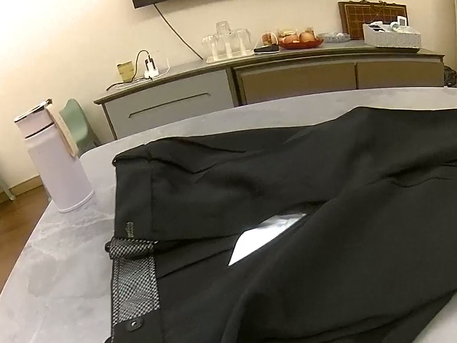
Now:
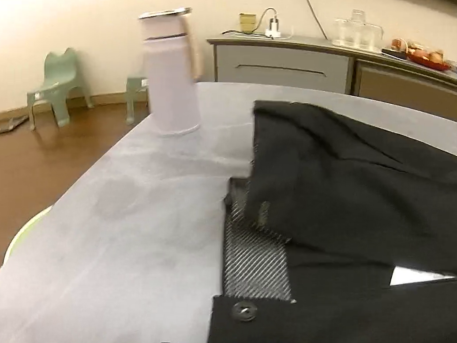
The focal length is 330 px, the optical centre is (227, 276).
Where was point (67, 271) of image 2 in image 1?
out of view
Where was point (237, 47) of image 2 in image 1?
[122, 98]
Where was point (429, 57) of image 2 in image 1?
[300, 38]
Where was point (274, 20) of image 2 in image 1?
[148, 61]
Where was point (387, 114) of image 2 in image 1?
[254, 114]
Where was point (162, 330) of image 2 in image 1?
out of view
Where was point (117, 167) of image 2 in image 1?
[37, 251]
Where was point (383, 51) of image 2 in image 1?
[256, 51]
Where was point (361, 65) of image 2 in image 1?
[238, 72]
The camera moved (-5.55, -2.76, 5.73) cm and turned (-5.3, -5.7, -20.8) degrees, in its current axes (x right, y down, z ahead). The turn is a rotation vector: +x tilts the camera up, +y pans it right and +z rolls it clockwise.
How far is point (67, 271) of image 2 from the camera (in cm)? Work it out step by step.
Match in image 1: out of view, so can't triangulate
Depth by eye ≈ 24.2 cm
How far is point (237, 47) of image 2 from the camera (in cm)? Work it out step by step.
Match in image 1: (122, 98)
Lens distortion: too large to triangulate
Depth by eye ≈ 118.3 cm
